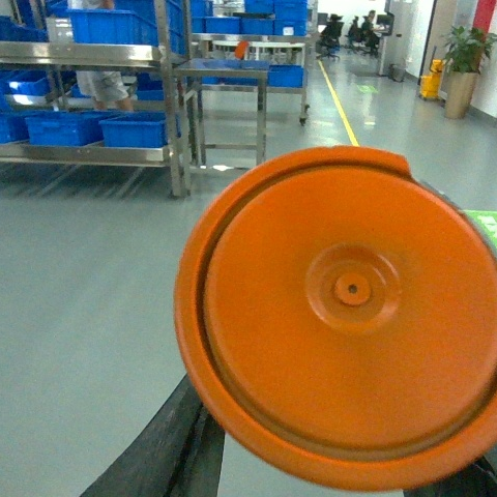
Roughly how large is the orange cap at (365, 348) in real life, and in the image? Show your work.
Physical size ≈ 5.7 cm
Endpoints: (230, 185), (464, 466)
Size in the image = √((464 − 230)² + (466 − 185)²) = 366 px
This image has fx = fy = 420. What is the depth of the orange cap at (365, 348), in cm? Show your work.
Distance = focal length × physical size / size in the image = 420 × 5.7 / 366 = 6.5 cm
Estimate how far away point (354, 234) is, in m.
0.07
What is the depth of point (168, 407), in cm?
7.4
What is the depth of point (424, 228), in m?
0.07
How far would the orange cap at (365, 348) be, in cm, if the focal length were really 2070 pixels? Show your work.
Distance = focal length × physical size / size in the image = 2070 × 5.7 / 366 = 32.2 cm
